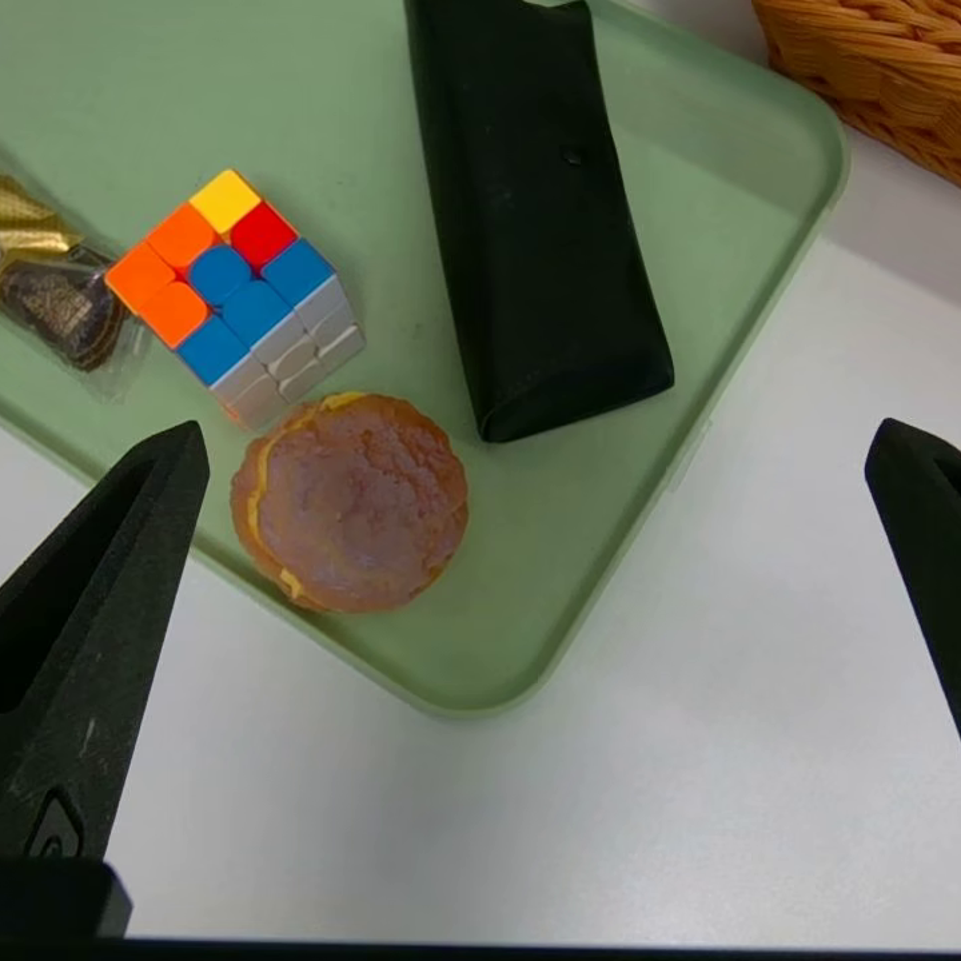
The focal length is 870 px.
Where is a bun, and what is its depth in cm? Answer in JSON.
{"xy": [349, 502], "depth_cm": 25.6}
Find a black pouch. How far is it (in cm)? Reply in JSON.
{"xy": [533, 212], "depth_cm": 29.4}
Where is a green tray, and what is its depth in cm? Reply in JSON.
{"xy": [561, 587], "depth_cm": 30.5}
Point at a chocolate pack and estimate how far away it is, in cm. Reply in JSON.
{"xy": [0, 262], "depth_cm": 31.1}
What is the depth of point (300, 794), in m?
0.30
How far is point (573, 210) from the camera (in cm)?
29.7
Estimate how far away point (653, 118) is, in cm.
34.0
